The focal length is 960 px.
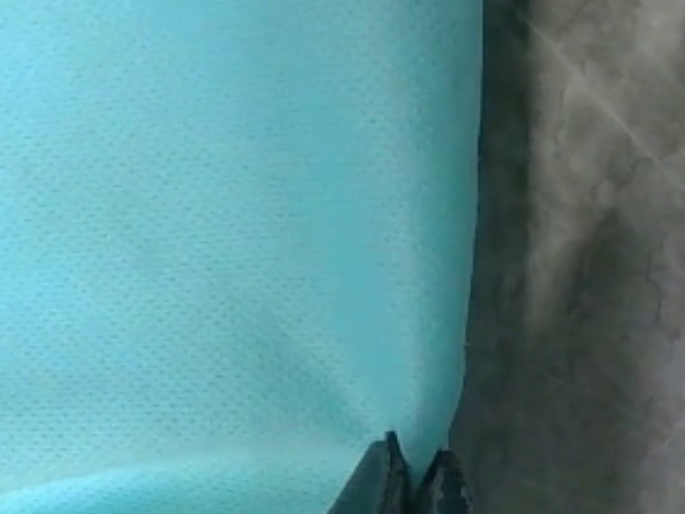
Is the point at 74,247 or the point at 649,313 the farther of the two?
the point at 74,247

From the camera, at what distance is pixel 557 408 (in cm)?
16.0

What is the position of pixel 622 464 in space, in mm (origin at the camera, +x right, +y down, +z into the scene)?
(48, 35, 157)

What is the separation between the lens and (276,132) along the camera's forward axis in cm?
16.5

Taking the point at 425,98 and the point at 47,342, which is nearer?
the point at 425,98

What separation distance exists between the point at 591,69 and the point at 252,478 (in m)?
0.092

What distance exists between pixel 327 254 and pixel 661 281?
0.056 m

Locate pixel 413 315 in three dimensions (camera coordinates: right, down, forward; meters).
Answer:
(0.012, 0.010, 0.160)

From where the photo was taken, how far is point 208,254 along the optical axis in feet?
0.558

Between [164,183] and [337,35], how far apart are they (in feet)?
0.130

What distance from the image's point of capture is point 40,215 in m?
0.178

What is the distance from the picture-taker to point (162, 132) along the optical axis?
0.171m

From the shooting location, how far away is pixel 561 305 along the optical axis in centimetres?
15.9

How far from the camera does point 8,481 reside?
0.605ft

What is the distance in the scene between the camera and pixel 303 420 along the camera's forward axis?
168 millimetres

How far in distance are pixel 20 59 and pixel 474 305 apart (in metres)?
0.089

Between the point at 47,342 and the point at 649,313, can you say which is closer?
the point at 649,313

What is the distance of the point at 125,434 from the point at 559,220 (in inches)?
3.42

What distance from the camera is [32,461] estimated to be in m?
0.183

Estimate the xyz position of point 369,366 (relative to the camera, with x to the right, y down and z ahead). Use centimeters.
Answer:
(0.5, 1.9, 16.3)

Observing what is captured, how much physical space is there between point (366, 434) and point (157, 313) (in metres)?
0.043
